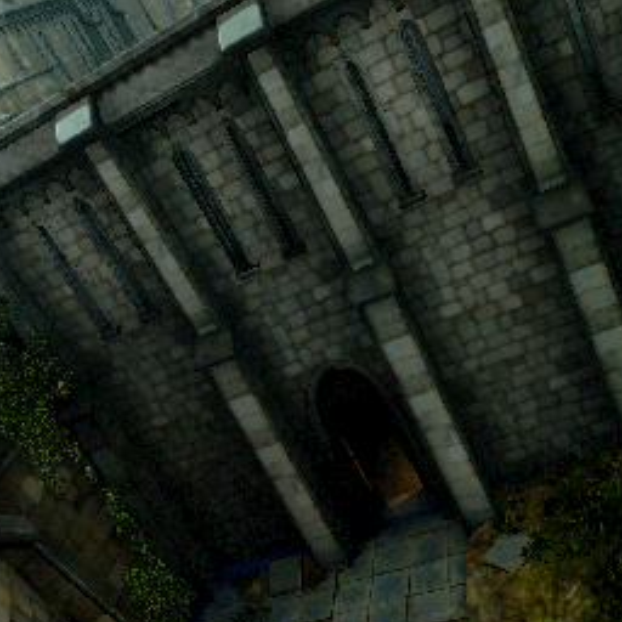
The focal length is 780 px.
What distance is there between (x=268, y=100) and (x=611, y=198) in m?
5.67

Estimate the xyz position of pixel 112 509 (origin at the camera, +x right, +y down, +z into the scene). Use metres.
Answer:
(-4.23, 4.23, 16.00)

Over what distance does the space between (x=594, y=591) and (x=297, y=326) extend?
674 cm

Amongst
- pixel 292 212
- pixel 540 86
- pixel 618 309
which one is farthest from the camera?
pixel 292 212

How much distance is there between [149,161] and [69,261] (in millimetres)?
2653

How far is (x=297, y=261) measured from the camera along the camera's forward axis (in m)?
14.2

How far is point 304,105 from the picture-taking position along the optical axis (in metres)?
12.5

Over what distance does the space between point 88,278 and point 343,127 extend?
5.65 meters

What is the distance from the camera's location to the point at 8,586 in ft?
35.0

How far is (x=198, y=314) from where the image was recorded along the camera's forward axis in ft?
47.2

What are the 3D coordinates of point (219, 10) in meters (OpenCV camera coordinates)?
(-1.41, -4.47, 12.17)

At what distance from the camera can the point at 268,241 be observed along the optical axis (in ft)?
46.2

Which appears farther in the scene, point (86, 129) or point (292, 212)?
point (292, 212)

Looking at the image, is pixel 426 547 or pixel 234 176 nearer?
pixel 234 176

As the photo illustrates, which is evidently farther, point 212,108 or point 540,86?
point 212,108

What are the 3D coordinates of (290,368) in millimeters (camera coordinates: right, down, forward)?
(-428, 1148, 15036)

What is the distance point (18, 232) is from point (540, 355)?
9.92m

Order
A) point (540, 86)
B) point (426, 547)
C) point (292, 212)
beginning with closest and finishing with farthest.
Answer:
point (540, 86)
point (292, 212)
point (426, 547)

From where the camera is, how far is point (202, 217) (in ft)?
46.0

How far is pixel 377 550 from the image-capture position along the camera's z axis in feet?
51.6

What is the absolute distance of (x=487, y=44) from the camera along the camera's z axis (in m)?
11.8

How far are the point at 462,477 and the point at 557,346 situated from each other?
2.93 m

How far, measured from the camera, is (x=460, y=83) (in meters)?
12.5
